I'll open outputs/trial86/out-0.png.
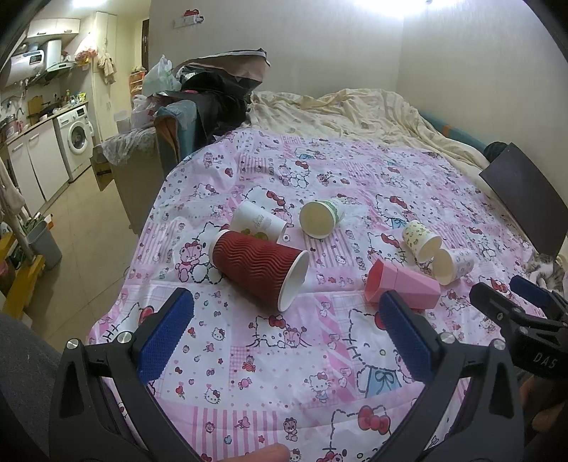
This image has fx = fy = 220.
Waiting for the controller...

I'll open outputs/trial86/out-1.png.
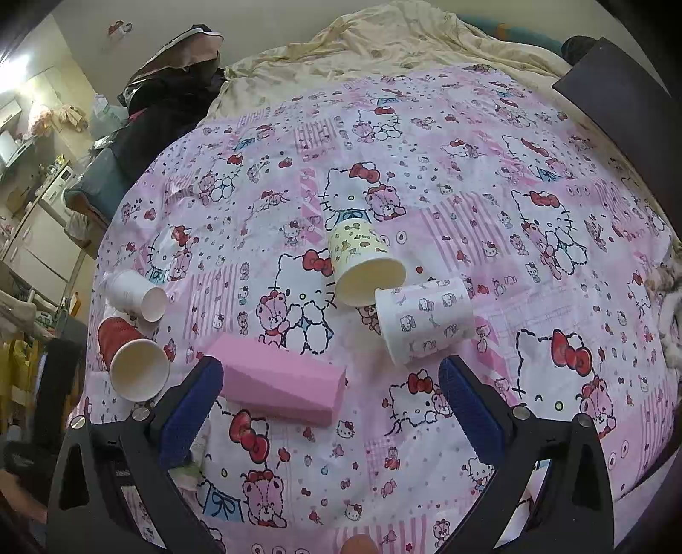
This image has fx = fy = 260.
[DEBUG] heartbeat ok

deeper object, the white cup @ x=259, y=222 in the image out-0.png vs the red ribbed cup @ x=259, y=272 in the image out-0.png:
white cup
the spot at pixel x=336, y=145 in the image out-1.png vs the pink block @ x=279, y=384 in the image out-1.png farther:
spot at pixel x=336, y=145 in the image out-1.png
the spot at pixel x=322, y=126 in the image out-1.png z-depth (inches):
18.2
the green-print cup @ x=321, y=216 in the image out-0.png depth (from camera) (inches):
15.3
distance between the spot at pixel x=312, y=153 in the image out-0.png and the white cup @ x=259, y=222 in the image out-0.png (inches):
18.3
